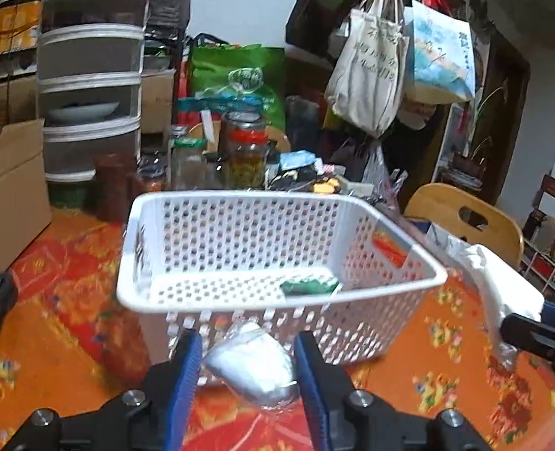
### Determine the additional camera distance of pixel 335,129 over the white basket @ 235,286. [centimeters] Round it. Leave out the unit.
85

